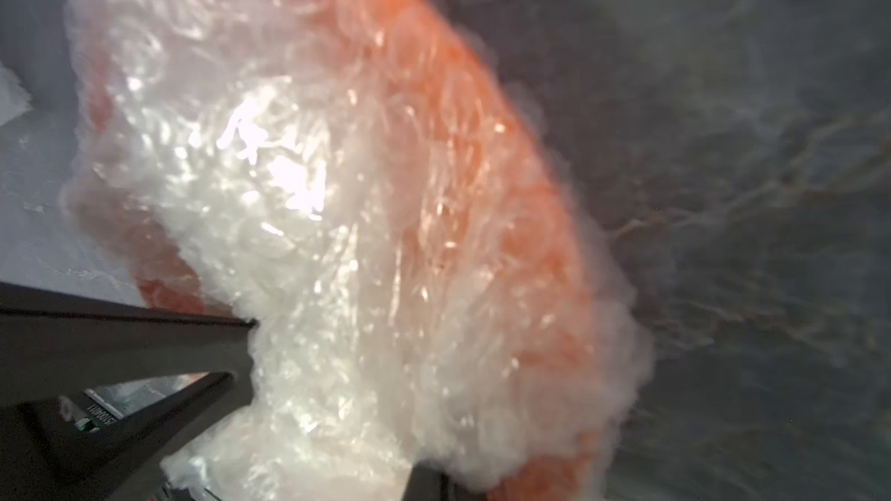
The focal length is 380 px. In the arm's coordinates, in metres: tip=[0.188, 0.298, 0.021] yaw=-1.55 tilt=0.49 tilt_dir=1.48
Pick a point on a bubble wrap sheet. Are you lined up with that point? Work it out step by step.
Bubble wrap sheet: pixel (244, 23)
Going straight down, the gripper lands at: (456, 430)
Gap right in the image ≈ -0.028 m
Gap up in the image ≈ 0.092 m
Image right, in the arm's axes = (cos(yaw), sin(yaw)) = (cos(-1.55), sin(-1.55)) = (0.021, -1.000)
Image up, in the arm's axes = (-sin(yaw), cos(yaw)) = (1.000, 0.021)
Move = gap right × image right + gap up × image up = -0.028 × (0.021, -1.000) + 0.092 × (1.000, 0.021) = (0.091, 0.030) m
Target = tip + move = (0.188, 0.298) + (0.091, 0.030) = (0.279, 0.328) m
Distance to move = √(0.091² + 0.030²) = 0.096 m
Lined up (within 0.02 m)? 0.096 ≥ 0.02, so no
